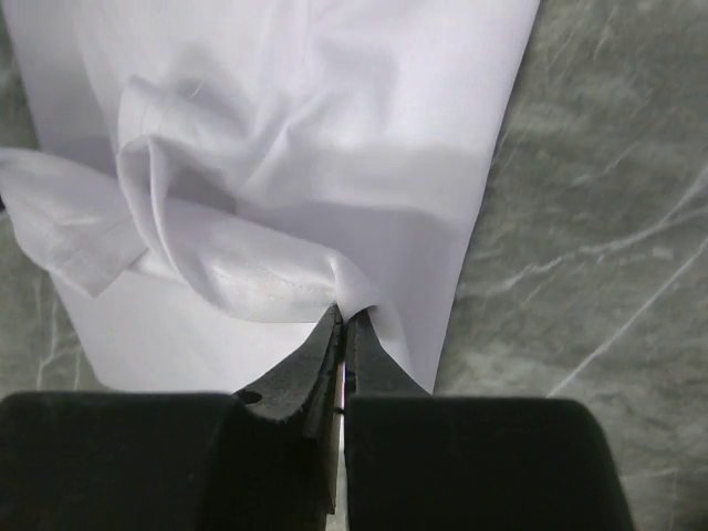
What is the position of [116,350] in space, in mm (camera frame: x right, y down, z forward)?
(-164, 58, 288)

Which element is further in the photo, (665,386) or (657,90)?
(665,386)

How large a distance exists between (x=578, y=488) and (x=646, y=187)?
189mm

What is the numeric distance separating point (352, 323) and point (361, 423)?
93 millimetres

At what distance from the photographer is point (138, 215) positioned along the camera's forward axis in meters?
0.166

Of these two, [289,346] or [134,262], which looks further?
[289,346]

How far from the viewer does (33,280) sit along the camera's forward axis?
0.280m

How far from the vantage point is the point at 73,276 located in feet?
0.556

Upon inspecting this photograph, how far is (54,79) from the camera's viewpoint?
0.704 ft

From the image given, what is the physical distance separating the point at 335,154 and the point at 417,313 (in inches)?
3.48

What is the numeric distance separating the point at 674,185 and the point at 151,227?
211 mm

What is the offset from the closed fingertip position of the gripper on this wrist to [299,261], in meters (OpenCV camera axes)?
(-0.017, -0.019, 0.005)

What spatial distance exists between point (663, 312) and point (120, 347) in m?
0.315

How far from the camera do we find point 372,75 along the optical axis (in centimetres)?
17.9

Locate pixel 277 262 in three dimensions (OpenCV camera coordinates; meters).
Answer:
(-0.031, 0.000, 0.157)

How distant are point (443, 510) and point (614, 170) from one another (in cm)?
18.9

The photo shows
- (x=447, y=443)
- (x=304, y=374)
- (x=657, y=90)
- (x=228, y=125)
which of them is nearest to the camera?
(x=447, y=443)

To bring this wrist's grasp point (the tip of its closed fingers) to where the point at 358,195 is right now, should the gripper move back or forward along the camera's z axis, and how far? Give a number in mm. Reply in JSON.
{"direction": "forward", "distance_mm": 50}

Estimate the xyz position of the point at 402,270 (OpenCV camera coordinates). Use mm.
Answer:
(19, 3, 210)

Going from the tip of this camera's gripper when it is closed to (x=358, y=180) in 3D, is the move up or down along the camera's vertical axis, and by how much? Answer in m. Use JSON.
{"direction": "up", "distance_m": 0.056}

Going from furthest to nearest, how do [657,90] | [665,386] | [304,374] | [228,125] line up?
[665,386]
[228,125]
[657,90]
[304,374]

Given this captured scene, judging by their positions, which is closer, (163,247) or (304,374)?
(304,374)

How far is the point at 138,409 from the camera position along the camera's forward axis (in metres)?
0.033

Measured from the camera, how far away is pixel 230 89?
194mm

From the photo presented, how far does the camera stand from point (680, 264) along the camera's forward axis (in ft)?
0.626

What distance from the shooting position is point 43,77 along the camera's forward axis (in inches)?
8.49

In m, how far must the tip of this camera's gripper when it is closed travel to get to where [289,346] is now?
0.106
